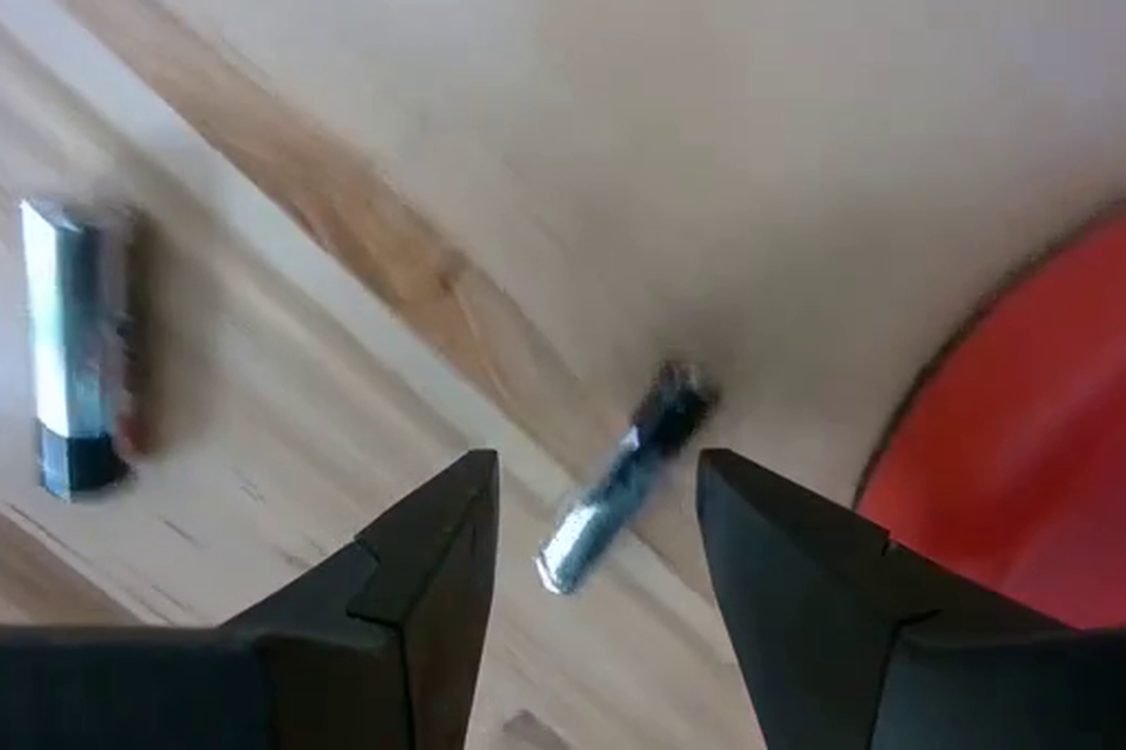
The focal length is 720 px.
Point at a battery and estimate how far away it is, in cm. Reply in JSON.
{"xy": [78, 234], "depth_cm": 11.9}
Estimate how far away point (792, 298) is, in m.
0.12
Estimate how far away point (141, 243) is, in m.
0.13
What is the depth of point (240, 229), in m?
0.12
